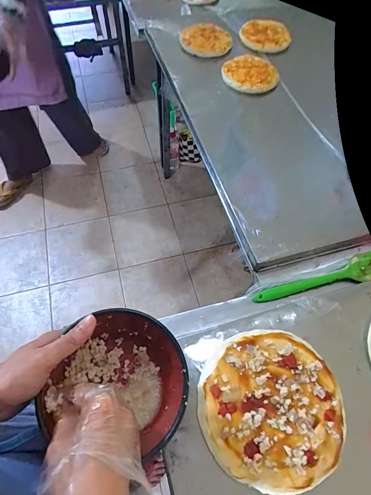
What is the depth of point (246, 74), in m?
0.822
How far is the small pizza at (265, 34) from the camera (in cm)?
91.3
